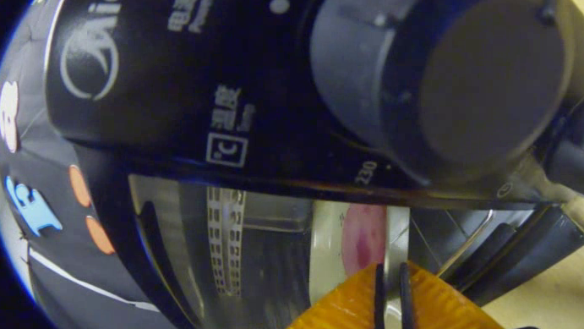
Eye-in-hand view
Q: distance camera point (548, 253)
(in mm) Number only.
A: 83
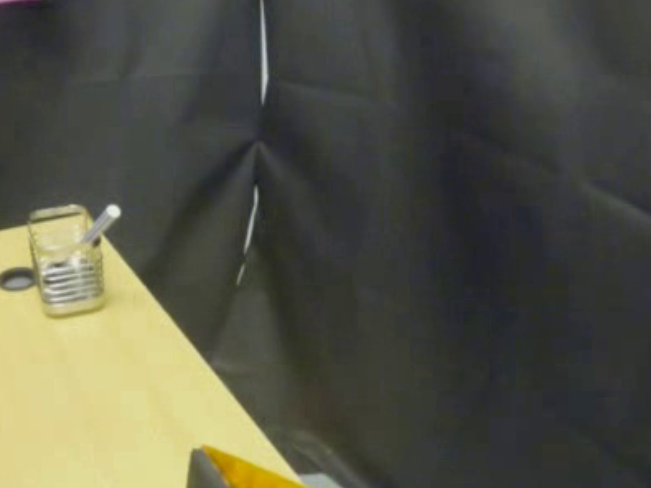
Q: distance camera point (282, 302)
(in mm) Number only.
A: 1106
